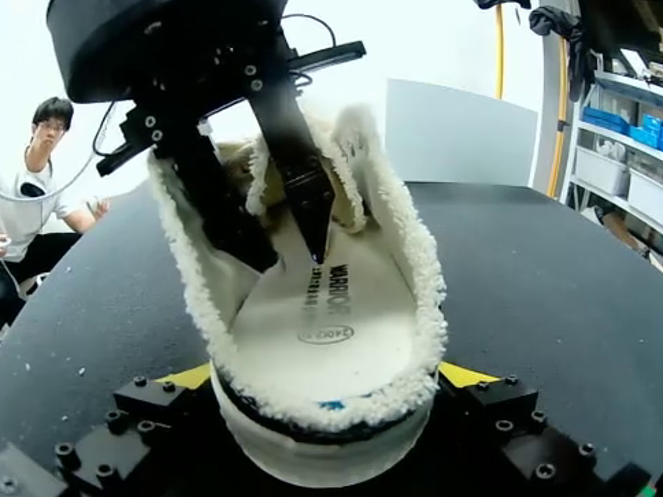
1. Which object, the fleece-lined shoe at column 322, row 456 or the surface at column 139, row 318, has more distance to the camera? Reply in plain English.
Of the pair the fleece-lined shoe at column 322, row 456 and the surface at column 139, row 318, the one farther out is the surface at column 139, row 318.
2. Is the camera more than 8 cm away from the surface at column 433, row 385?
no
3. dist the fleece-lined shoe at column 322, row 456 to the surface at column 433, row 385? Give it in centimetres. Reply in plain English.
Between the fleece-lined shoe at column 322, row 456 and the surface at column 433, row 385, the distance is 3.1 cm.
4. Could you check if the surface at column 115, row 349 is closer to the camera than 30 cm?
yes
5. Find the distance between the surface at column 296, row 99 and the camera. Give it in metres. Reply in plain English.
In camera coordinates, the surface at column 296, row 99 has a depth of 0.113 m.
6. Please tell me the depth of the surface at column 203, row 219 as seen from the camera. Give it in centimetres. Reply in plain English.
The surface at column 203, row 219 sits 12.5 cm from the camera.
